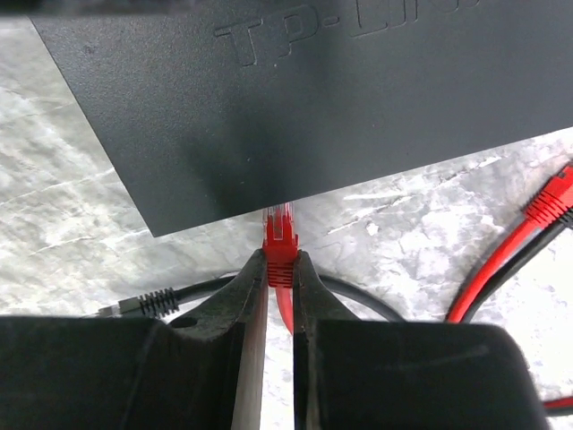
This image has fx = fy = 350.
Prompt: What's the z-distance of the red plug at (x=280, y=237) from the camera in cm?
Response: 13.6

Prompt: Which is farther away in this picture, the spot at pixel (x=245, y=275) or the spot at pixel (x=123, y=28)?
Response: spot at pixel (x=245, y=275)

Prompt: Distance, the red plug at (x=280, y=237) to the spot at pixel (x=79, y=100) in cm?
Response: 7.9

Prompt: I'm wondering how far the spot at pixel (x=411, y=99) is from the spot at pixel (x=536, y=282). Report lengths in cm.
Response: 15.7

Prompt: How far do you reckon the spot at pixel (x=130, y=55) is from the spot at pixel (x=245, y=275) in cm?
Response: 6.8

Prompt: If I'm looking through this camera, how far away is the spot at pixel (x=246, y=219) in cm?
Response: 14.9

Prompt: Seen from the camera, which is farther off, the spot at pixel (x=79, y=100) or the spot at pixel (x=536, y=282)?
Response: spot at pixel (x=536, y=282)

